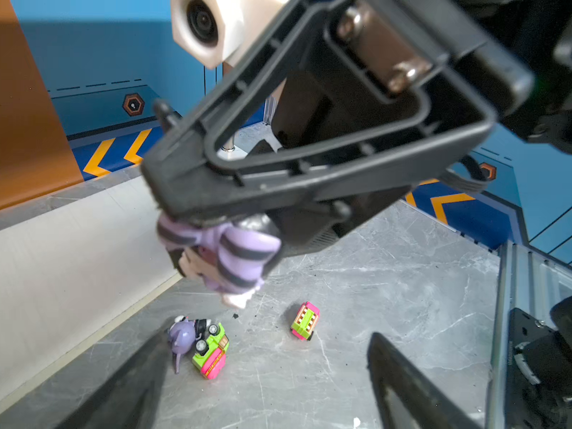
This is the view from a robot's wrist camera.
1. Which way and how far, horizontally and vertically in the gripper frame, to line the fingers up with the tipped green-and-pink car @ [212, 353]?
Go 6.2cm to the left and 18.1cm down.
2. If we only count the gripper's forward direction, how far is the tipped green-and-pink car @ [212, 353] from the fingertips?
Looks like 12.2cm.
